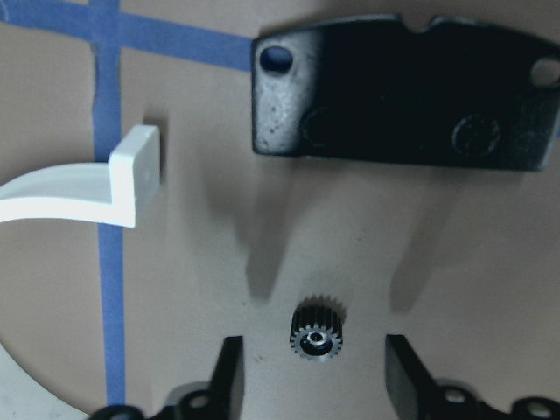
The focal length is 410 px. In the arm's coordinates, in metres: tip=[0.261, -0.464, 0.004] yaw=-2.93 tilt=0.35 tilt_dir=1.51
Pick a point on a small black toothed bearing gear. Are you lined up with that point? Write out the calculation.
Small black toothed bearing gear: at (316, 334)
Where the gripper would land: (314, 344)
Offset right in the image ≈ 0.001 m
Offset up in the image ≈ 0.003 m
Image right, in the arm's axes = (cos(yaw), sin(yaw)) = (cos(-2.93), sin(-2.93)) = (-0.978, -0.210)
Image up, in the arm's axes = (-sin(yaw), cos(yaw)) = (0.210, -0.978)
Move = offset right · image right + offset up · image up = 0.001 · (-0.978, -0.210) + 0.003 · (0.210, -0.978) = (0.000, -0.003) m
Goal = tip + move = (0.261, -0.464) + (0.000, -0.003) = (0.261, -0.467) m
Length of the move = √(0.000² + (-0.003)²) = 0.003 m
Lined up (within 0.02 m)? 0.003 < 0.02, so yes
